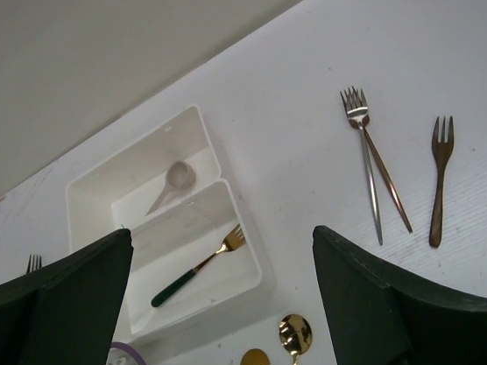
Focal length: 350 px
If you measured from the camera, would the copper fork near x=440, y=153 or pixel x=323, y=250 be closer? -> pixel x=323, y=250
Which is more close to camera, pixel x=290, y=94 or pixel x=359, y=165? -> pixel x=359, y=165
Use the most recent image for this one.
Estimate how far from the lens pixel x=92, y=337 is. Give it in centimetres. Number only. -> 10.4
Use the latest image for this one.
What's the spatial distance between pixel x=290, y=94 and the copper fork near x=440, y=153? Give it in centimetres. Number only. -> 23.6
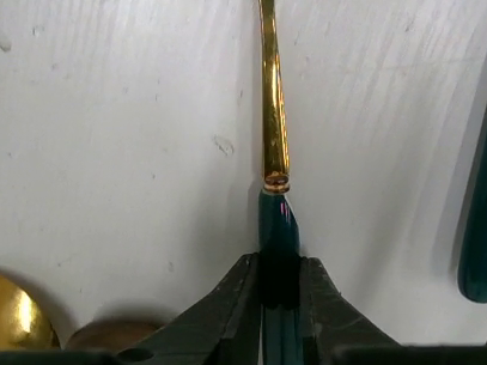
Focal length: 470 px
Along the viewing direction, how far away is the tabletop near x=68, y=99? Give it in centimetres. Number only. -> 13.0
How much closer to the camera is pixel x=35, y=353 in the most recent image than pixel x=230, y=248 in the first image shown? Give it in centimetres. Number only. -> 45.3
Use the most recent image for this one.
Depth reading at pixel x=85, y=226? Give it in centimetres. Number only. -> 14.3
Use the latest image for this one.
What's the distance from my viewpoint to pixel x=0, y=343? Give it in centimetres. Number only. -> 14.9
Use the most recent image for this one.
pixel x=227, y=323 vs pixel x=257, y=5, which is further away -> pixel x=257, y=5
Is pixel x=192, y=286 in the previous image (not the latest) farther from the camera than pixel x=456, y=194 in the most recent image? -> yes
